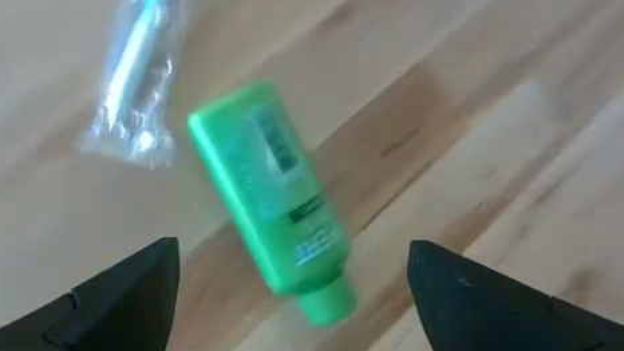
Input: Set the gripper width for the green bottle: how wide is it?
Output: Around 38mm across.
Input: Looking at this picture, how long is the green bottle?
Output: 102mm end to end.
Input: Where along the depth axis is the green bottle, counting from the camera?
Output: 167mm, roughly.
